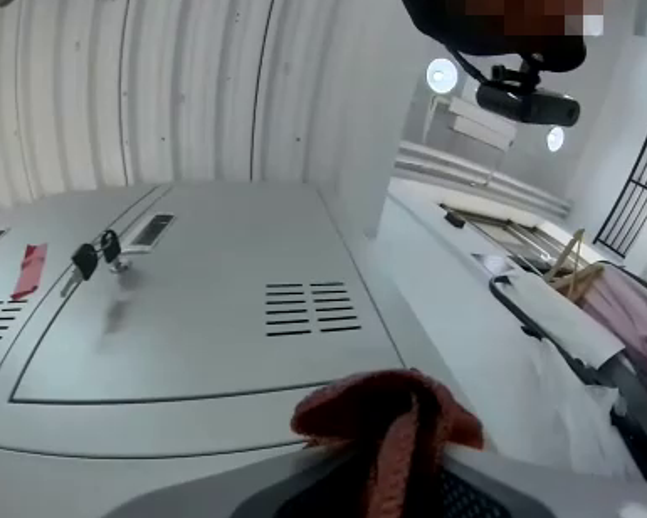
From the lens, the point at 516,195 is about 4.5 meters away.
In this image, the depth of the point at 383,323 is roughly 0.2 meters.
From the viewpoint of this photo, the point at 352,202 is 1.6 meters away.
The point at 224,167 and the point at 310,276 sit about 1.5 meters from each other.
